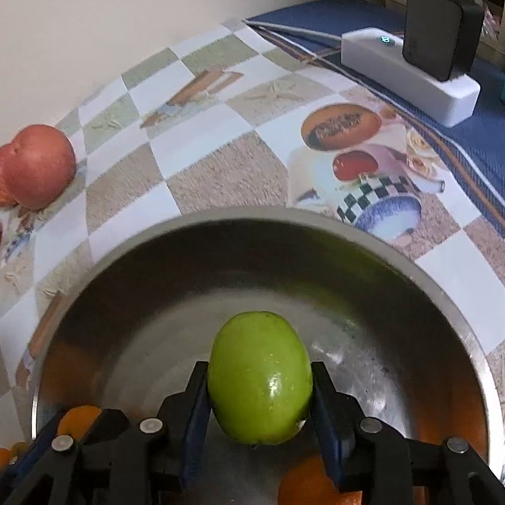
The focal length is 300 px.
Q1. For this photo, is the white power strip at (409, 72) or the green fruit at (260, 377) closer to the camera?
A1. the green fruit

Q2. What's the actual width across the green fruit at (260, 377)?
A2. around 3.7 centimetres

